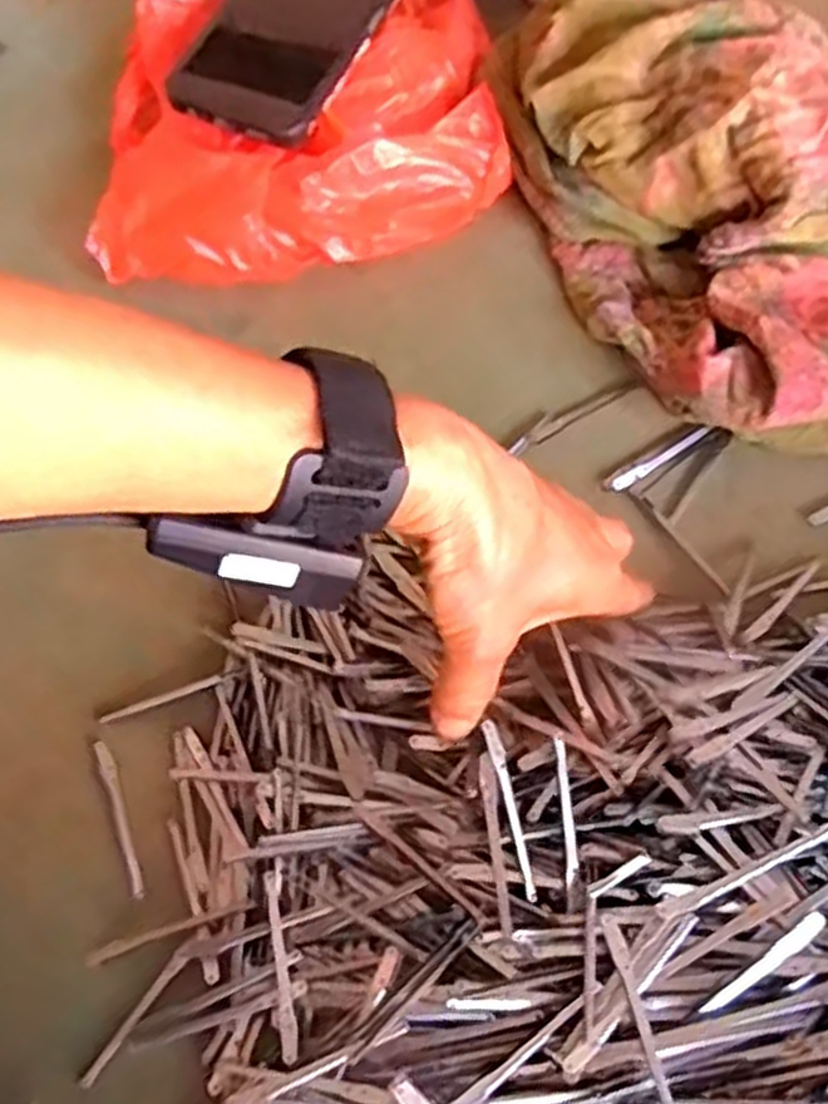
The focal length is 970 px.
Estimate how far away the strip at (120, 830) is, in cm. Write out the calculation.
Endpoints: (98, 738), (143, 900)
Actual size ≈ 6.8 cm
Apparent size = sqrt((143 - 98)^2 + (900 - 738)^2) = 168 px
Depth = focal length * actual size / apparent size = 970 * 6.8 / 168 = 39.3 cm
